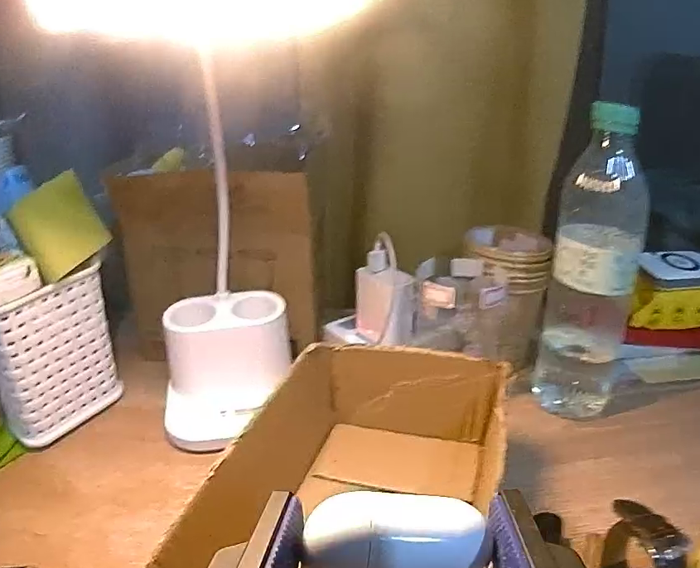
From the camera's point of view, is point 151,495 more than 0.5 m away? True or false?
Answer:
false
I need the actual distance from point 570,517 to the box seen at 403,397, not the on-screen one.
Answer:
0.13 m
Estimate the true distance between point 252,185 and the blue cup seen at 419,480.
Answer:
I can't find the blue cup in this picture.
